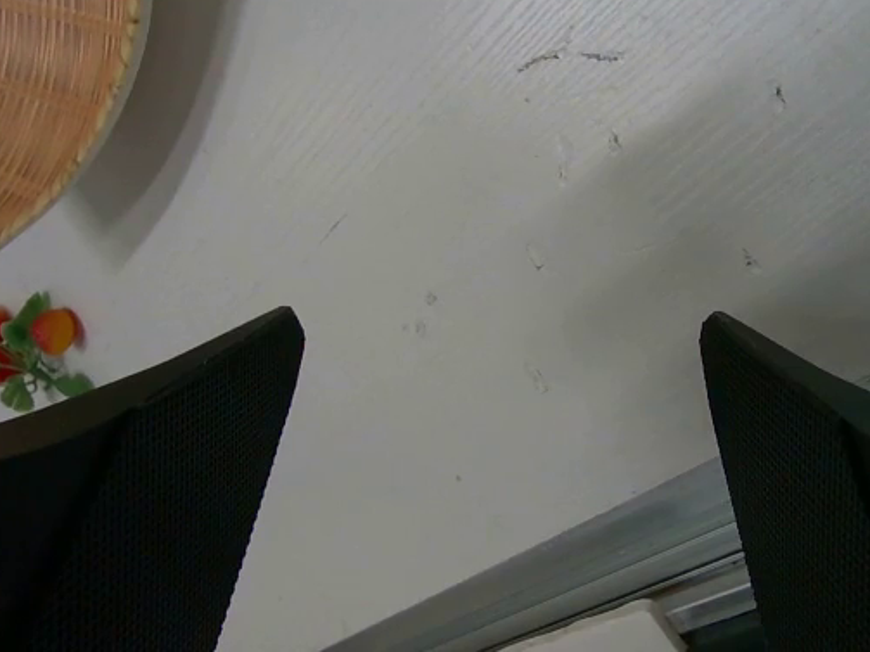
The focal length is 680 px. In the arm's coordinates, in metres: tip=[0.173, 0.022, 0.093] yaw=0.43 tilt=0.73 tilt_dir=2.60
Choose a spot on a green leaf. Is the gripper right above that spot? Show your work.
Green leaf: at (14, 393)
Going straight down, the gripper lands at: (624, 230)
Offset right in the picture ~ -0.400 m
Offset up in the picture ~ -0.161 m
Picture right, in the arm's axes = (cos(yaw), sin(yaw)) = (cos(0.43), sin(0.43)) = (0.909, 0.417)
Picture up, in the arm's axes = (-sin(yaw), cos(yaw)) = (-0.417, 0.909)
Move = offset right * picture right + offset up * picture up = -0.400 * (0.909, 0.417) + (-0.161) * (-0.417, 0.909) = (-0.296, -0.313) m
Target = tip + move = (0.173, 0.022) + (-0.296, -0.313) = (-0.123, -0.291) m
Distance to move = sqrt((-0.296)**2 + (-0.313)**2) = 0.431 m
Lined up (within 0.02 m)? 0.431 >= 0.02, so no
